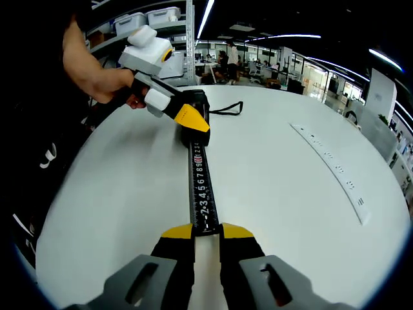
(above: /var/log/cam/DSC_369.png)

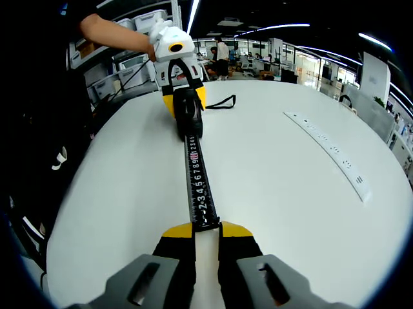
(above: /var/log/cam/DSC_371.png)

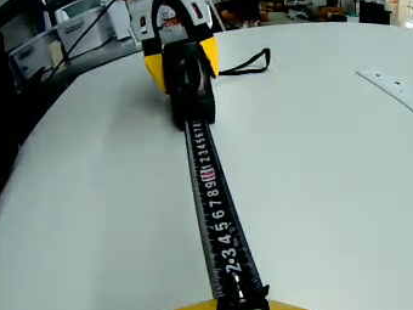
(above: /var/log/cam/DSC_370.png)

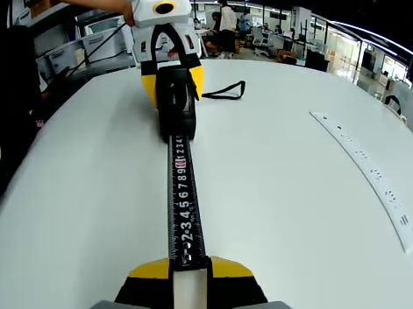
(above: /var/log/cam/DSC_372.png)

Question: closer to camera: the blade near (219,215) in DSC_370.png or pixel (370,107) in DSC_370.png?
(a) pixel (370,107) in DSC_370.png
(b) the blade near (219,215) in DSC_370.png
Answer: b

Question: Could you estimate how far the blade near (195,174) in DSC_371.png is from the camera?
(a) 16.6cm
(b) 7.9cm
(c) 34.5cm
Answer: a

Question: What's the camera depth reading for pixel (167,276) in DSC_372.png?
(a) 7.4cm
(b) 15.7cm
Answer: a

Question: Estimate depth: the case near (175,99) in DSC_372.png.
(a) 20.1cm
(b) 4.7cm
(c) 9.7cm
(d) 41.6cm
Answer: a

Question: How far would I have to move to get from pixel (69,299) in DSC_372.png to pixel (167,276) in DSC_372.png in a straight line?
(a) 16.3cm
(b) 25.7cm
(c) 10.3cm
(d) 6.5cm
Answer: c

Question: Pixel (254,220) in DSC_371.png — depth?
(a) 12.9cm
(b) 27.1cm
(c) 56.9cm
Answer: a

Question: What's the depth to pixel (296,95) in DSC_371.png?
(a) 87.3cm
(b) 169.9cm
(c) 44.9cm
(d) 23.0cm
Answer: c

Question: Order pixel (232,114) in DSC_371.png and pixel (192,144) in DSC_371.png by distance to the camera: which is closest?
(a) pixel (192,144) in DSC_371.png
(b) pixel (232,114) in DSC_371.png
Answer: a

